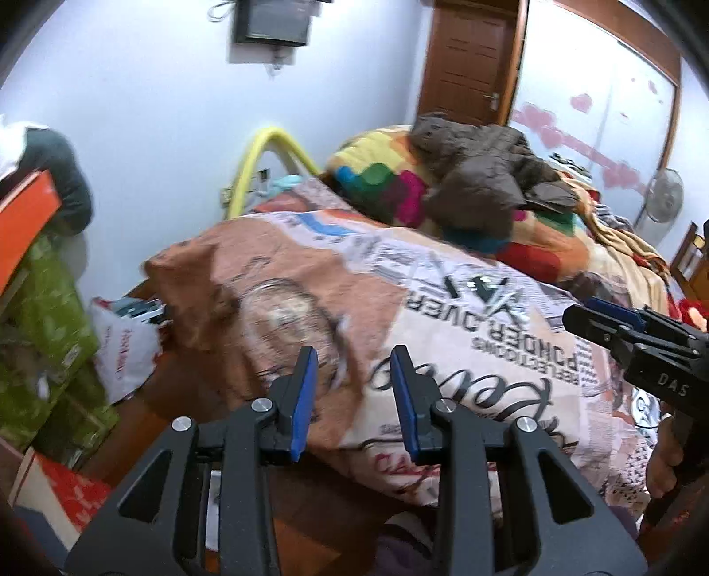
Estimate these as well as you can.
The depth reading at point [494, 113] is 202.6 cm.
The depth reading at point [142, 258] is 83.2 cm.
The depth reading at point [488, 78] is 183.7 cm.
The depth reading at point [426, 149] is 70.7 cm.
